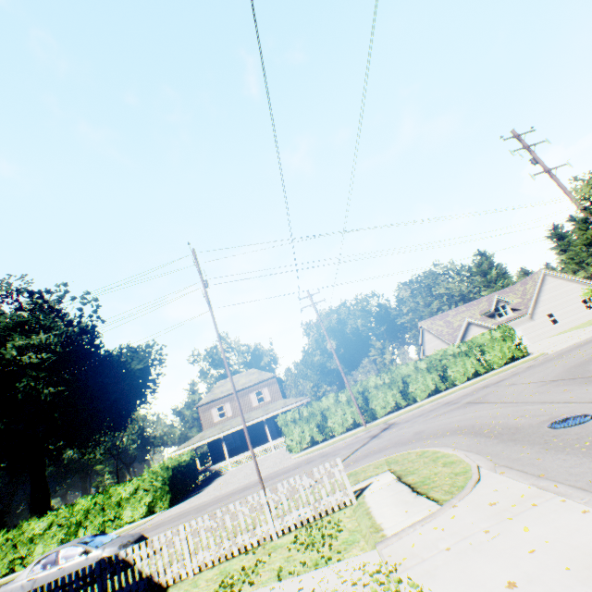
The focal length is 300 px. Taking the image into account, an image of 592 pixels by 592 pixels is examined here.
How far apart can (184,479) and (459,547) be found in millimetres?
29694

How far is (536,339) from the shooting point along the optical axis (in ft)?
117

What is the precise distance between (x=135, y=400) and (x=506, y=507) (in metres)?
55.2

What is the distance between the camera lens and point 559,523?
4.61 metres

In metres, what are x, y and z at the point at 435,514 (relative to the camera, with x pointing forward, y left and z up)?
(6.19, -2.91, -4.57)

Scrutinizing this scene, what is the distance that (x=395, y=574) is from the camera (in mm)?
5016

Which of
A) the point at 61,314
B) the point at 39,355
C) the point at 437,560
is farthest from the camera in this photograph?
the point at 61,314

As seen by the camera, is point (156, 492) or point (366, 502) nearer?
point (366, 502)

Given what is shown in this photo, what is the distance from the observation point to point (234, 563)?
8062mm

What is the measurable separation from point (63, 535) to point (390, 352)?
42.5 m

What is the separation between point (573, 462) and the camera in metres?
6.17

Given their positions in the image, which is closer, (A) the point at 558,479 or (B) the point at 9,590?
(A) the point at 558,479

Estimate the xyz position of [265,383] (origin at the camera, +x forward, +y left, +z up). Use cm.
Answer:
(3753, 393, -1108)

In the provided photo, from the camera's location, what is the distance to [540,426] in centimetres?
888

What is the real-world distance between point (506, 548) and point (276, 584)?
4238 millimetres

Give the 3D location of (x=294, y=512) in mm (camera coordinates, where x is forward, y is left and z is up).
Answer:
(8727, 41, -6395)

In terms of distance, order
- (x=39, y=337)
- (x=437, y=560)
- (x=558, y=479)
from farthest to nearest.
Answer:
(x=39, y=337) → (x=558, y=479) → (x=437, y=560)

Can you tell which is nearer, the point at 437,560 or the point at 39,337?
the point at 437,560

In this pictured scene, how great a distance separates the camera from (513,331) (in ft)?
85.6

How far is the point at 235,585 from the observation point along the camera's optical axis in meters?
6.59

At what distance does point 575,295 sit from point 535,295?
5320 millimetres

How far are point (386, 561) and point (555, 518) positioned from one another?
2.90m

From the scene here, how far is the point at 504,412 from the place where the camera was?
11.9 m
